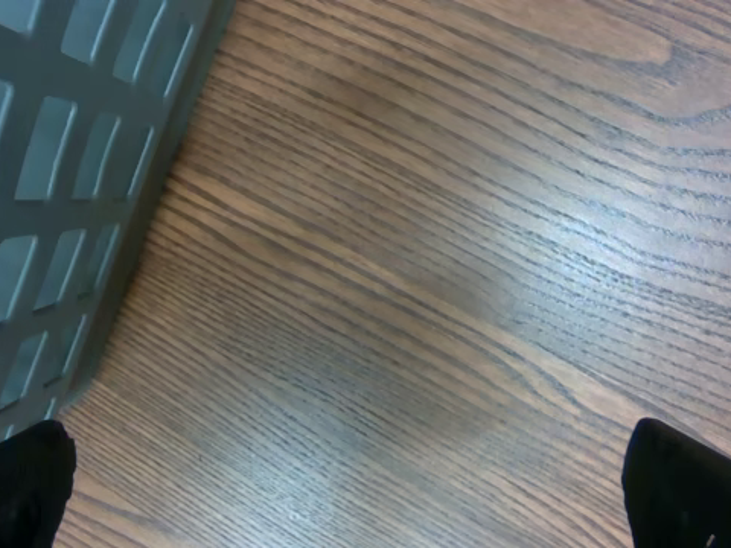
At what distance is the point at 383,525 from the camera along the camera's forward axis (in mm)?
220

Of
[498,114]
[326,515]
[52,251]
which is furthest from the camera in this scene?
[326,515]

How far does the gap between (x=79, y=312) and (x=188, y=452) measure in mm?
92

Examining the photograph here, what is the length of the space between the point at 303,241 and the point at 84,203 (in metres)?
0.090

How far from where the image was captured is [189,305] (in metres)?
0.221

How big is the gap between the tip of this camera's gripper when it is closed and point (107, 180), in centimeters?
11.4

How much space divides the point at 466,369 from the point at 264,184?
0.116 meters

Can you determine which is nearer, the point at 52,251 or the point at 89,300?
the point at 52,251

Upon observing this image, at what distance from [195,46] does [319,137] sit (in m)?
0.058

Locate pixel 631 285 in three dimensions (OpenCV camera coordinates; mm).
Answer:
(103, 4, 198)

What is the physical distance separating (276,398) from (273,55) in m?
0.149

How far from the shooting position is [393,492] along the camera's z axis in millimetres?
218

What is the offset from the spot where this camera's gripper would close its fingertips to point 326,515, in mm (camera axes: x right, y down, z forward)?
(-11, 76, 128)

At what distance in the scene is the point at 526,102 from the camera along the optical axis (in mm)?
196

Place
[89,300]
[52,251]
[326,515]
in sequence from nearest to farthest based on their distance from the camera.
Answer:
[52,251]
[89,300]
[326,515]

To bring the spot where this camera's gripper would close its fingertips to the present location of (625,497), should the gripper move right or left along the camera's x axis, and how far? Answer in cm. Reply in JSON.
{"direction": "right", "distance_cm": 4.9}

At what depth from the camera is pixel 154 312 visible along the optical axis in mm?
224

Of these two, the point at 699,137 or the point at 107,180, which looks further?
the point at 699,137

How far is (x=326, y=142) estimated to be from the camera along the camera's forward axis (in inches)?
8.15

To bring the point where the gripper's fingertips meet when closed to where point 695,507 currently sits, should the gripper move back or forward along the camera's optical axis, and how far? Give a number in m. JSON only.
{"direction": "back", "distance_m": 0.036}

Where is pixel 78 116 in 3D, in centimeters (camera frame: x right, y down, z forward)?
(-7.6, -4.2, 12.5)

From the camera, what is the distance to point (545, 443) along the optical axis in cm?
20.8

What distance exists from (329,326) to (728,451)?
0.540 ft

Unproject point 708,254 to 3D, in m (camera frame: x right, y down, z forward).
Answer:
(0.130, -0.007, 0.194)

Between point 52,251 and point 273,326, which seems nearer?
point 52,251

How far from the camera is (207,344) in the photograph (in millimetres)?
222

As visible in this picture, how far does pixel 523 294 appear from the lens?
203 mm
